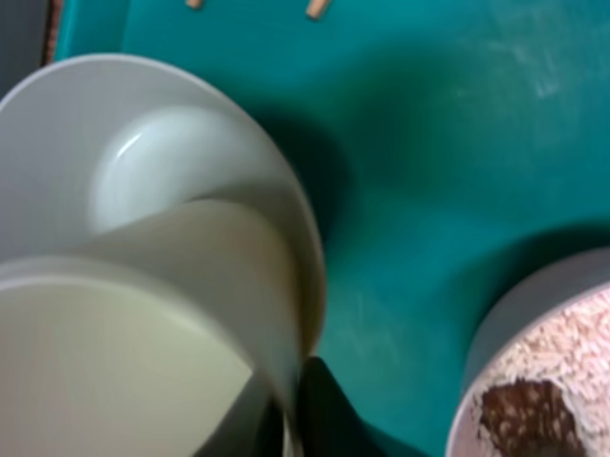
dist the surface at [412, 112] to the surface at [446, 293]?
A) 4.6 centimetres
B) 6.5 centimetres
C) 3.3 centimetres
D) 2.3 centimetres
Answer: B
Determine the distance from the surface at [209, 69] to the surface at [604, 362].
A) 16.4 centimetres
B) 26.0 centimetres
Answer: A
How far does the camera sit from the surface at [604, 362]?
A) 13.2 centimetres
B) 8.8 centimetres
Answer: A
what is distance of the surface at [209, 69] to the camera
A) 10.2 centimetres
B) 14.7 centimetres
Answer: B
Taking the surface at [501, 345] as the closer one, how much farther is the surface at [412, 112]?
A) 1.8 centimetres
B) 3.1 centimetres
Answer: B
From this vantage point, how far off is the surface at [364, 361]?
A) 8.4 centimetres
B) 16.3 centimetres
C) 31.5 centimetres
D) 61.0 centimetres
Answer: B
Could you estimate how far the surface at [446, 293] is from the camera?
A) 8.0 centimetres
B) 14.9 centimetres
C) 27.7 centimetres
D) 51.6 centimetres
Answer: B
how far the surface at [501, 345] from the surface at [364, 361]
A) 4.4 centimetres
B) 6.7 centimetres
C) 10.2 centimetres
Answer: B
